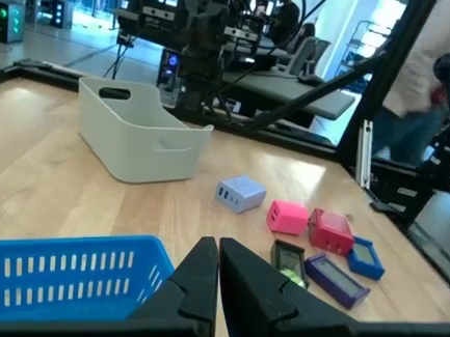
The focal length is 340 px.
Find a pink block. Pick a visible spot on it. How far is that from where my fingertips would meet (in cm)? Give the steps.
Where the fingertips would meet: at (217, 248), depth: about 11.0 cm
Pink block: at (288, 214), depth: about 41.7 cm
Ahead = object depth - fingertip depth = 41.7 - 11.0 = 30.7 cm
Right of the fingertips: about 11.7 cm
Down from the fingertips: about 1.1 cm
Distance = sqrt(ahead^2 + right^2 + down^2) = sqrt(30.7^2 + 11.7^2 + 1.1^2) = 32.9 cm
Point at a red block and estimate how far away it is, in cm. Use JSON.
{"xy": [332, 236], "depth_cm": 41.2}
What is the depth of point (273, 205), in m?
0.436
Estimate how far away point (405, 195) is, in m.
0.788
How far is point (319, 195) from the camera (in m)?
0.575
